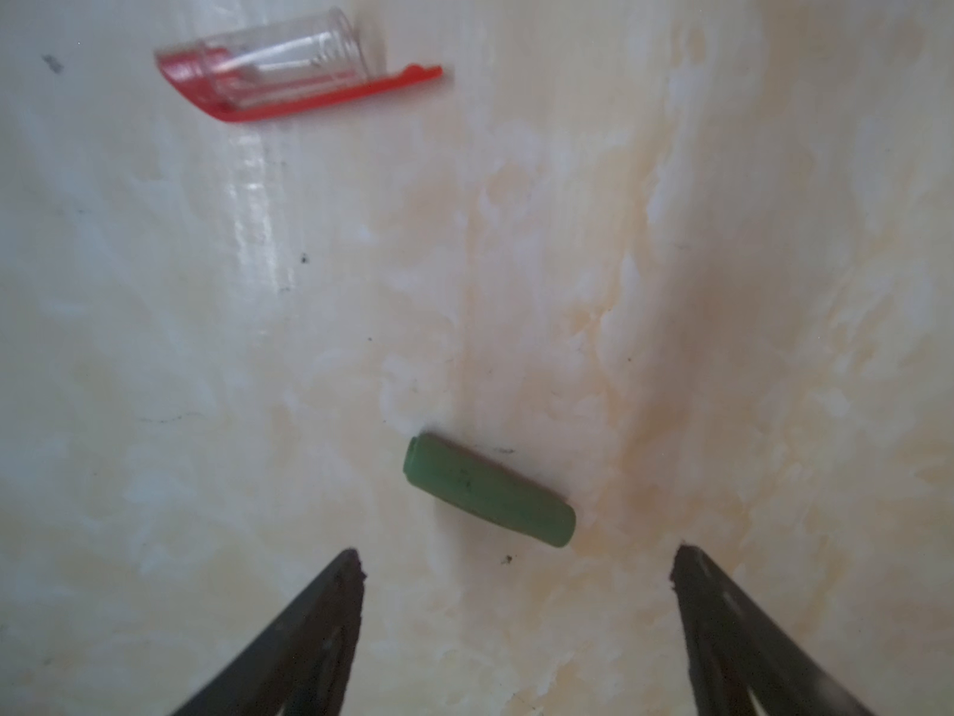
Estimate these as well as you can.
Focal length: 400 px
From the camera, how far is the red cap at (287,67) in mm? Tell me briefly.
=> Maybe 82 mm.
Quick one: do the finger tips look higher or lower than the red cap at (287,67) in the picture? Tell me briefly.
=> In the picture, the finger tips appear lower than the red cap at (287,67).
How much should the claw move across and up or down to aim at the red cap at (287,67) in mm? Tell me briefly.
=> Roughly 46 mm to the left and 97 mm up.
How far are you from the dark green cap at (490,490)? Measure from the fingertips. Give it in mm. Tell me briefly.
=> 26 mm from the fingertips.
